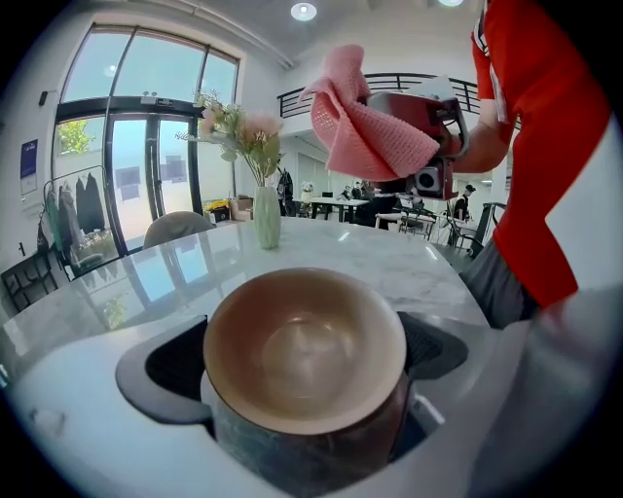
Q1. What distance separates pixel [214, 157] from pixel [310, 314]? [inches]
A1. Approximately 142.9 inches.

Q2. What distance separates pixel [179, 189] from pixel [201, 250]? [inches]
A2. Approximately 115.9 inches.

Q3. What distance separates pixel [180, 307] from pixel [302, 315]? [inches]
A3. Approximately 6.2 inches.

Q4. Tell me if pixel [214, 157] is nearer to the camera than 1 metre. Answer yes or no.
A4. no

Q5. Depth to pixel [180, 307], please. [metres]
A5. Its depth is about 0.145 metres.

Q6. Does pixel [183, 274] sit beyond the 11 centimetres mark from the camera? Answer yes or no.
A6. yes

